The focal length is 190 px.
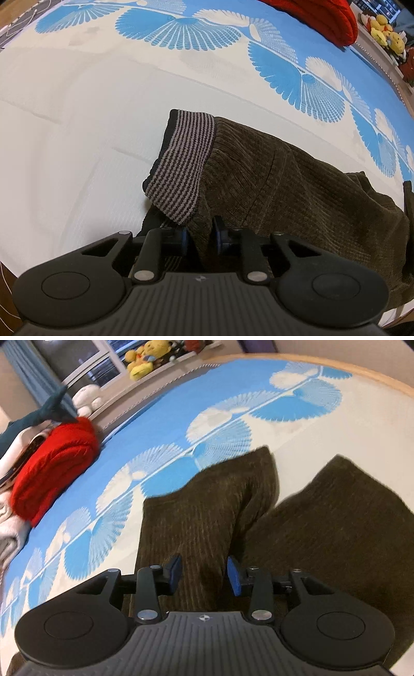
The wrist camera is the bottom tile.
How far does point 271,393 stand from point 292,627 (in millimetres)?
534

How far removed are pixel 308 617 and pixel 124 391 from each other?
133.6cm

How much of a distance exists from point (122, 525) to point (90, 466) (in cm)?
54.6

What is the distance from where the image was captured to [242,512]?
0.237 meters

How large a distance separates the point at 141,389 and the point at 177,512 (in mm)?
1138

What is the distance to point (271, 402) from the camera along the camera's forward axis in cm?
39.4

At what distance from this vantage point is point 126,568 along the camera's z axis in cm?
29.3

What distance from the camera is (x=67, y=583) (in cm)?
34.8

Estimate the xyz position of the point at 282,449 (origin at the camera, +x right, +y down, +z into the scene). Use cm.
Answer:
(12.8, -10.6, 29.2)

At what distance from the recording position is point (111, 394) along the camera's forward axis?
1032mm

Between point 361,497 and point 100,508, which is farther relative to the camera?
point 100,508

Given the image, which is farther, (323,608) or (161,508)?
(161,508)

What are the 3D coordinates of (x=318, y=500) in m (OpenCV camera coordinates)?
(0.134, -0.015, 0.203)

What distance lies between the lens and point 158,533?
0.250 metres

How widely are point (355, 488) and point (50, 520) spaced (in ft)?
3.159

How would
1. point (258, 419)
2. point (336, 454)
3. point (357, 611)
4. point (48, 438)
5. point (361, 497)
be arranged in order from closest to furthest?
1. point (357, 611)
2. point (361, 497)
3. point (336, 454)
4. point (258, 419)
5. point (48, 438)

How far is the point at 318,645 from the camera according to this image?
0.038 meters

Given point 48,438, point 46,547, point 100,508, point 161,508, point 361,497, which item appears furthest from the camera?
point 48,438

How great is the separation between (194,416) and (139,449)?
0.195 meters

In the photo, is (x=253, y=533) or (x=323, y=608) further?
(x=253, y=533)

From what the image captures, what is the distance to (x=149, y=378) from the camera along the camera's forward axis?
0.973 meters

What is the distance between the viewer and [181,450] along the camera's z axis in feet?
1.400

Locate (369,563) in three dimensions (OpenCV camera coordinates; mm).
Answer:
(164, 50, 138)
